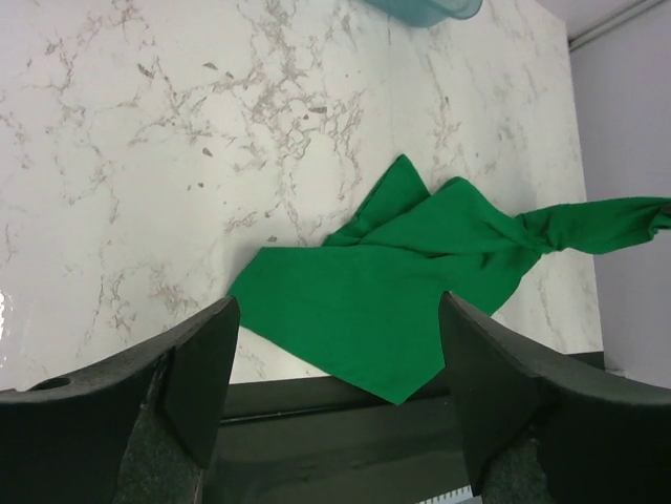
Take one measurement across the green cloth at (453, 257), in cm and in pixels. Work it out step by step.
Physical size ≈ 25.0 cm
Edges: (393, 165), (489, 313)
Apparent size = √((489 − 393)² + (313 − 165)²) = 176 px
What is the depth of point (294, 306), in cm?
41.4
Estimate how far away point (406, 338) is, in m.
0.493
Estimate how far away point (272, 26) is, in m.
0.457
